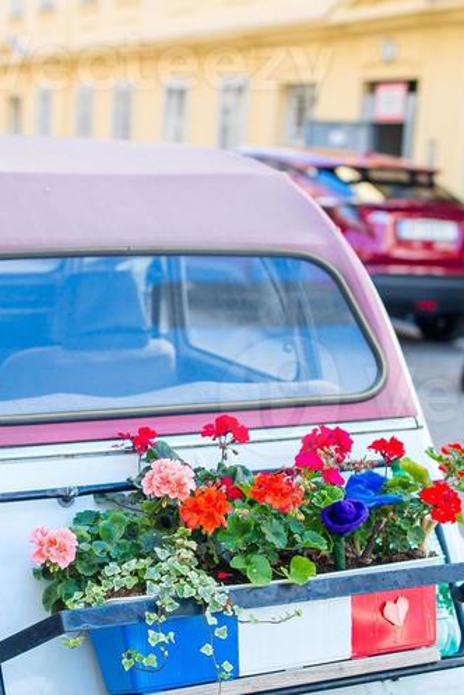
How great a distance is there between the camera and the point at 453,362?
446 inches

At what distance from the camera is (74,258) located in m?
3.26

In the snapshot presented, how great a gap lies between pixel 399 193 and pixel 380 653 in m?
9.42

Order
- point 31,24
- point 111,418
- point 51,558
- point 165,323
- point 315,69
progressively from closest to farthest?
point 51,558 → point 111,418 → point 165,323 → point 315,69 → point 31,24

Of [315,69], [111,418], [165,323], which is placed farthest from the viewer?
[315,69]

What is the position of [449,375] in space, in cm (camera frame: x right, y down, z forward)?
(180, 24, 1064)

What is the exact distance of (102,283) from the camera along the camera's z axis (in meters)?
3.54

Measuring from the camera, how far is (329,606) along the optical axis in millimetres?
2482

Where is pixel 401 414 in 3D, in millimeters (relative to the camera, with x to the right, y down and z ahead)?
(440, 176, 3309)

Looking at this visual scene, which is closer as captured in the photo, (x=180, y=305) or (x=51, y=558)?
(x=51, y=558)

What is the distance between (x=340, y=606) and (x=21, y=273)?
141 cm

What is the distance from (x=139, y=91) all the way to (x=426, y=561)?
2440cm

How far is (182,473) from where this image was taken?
2.60 meters

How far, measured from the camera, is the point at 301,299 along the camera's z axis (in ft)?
11.4

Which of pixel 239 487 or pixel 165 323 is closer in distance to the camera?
pixel 239 487

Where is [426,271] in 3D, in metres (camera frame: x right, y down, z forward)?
(1.73, -0.67, 11.44)

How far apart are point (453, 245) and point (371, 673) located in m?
9.26

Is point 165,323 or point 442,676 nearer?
point 442,676

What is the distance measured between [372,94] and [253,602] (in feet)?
56.4

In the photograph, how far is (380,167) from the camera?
11789 mm

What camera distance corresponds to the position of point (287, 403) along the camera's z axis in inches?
126

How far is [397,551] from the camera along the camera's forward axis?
2.74 meters

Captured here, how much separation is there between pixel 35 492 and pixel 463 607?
99 cm
